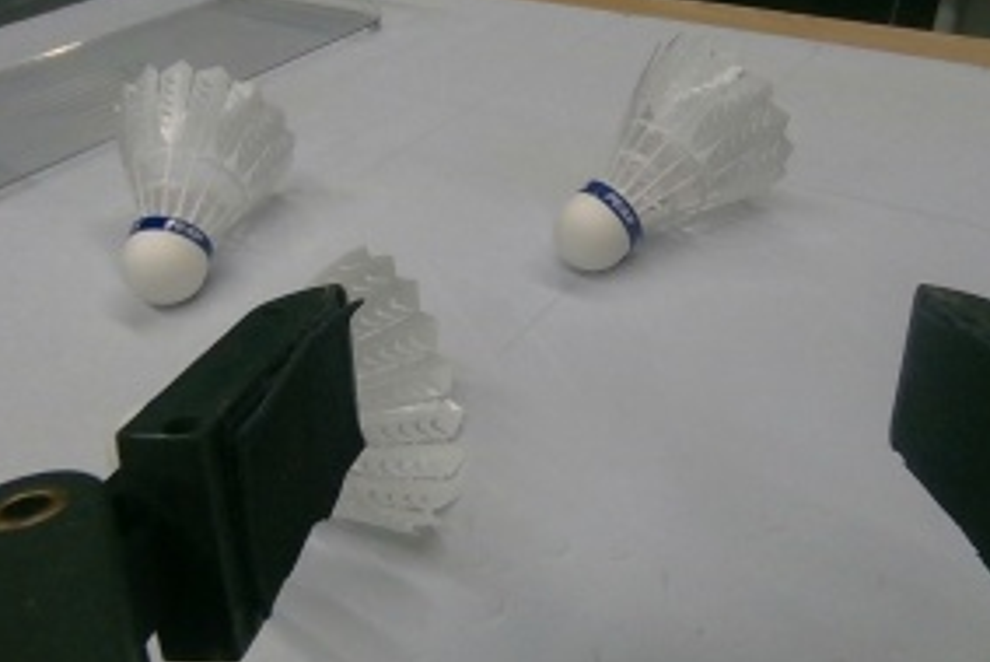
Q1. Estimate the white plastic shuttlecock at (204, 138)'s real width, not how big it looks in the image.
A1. Around 48 millimetres

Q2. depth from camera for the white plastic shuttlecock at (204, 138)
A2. Around 261 millimetres

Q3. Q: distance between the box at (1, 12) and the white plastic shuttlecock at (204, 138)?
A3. Around 115 millimetres

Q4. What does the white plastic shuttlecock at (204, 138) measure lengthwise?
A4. Around 75 millimetres

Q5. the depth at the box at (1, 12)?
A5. Around 293 millimetres

